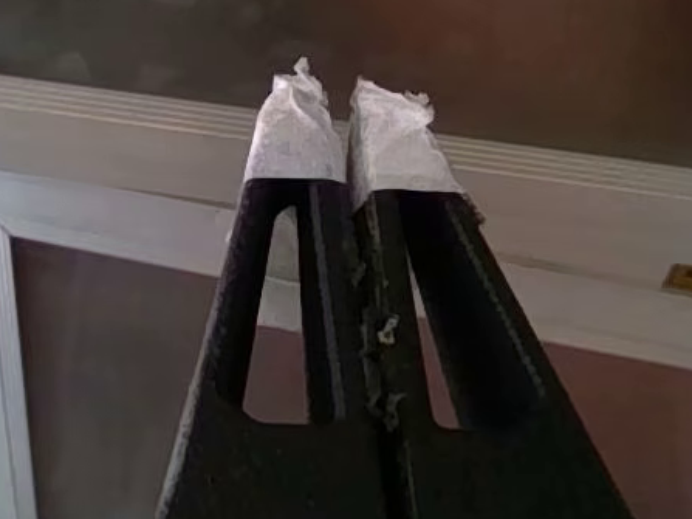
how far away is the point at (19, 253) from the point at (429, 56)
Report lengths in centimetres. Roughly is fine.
About 17 centimetres.

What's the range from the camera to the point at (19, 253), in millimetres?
About 358 millimetres.

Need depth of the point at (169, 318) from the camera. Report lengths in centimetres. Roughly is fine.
About 37 centimetres.

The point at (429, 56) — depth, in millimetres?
About 272 millimetres.

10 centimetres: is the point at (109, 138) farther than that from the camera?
Yep.

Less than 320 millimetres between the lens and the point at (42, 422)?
Nope.

